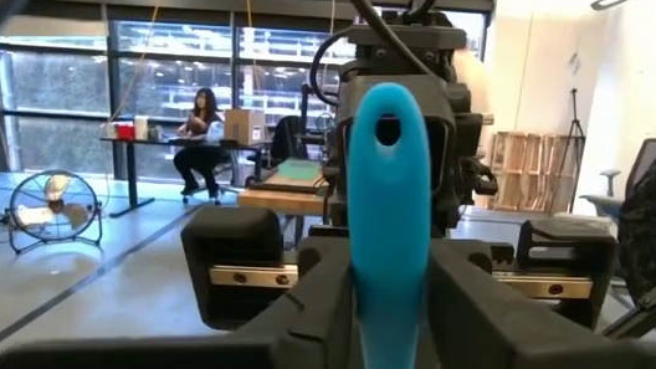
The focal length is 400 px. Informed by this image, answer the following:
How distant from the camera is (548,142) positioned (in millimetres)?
4380

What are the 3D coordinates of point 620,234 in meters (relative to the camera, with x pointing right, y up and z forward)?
(1.377, -0.233, 1.783)

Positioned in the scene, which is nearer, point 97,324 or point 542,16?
point 97,324

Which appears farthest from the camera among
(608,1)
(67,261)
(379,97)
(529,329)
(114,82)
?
(114,82)

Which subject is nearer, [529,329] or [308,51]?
[529,329]

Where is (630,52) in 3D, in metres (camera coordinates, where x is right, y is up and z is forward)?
(2.968, 1.295, 3.743)

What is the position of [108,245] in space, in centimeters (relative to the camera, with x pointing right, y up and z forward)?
(-178.4, -49.9, 338.4)

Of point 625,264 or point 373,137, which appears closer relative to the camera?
point 373,137

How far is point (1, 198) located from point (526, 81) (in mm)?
5203

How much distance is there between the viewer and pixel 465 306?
0.242ft

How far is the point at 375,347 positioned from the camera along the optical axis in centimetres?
10.2

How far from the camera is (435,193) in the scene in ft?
0.590

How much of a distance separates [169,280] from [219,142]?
4.963ft

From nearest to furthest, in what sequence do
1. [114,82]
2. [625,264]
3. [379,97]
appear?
1. [379,97]
2. [625,264]
3. [114,82]

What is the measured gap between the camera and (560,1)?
13.461ft

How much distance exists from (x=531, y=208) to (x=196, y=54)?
4.211 m

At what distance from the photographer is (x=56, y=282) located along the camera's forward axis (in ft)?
8.916

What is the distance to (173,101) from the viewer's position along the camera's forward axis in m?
4.724

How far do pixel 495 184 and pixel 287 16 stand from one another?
143.44 inches

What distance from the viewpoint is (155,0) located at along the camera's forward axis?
4559 mm

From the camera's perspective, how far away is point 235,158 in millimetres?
4172

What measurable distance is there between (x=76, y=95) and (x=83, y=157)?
700 millimetres

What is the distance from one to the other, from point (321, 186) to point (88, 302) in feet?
5.558
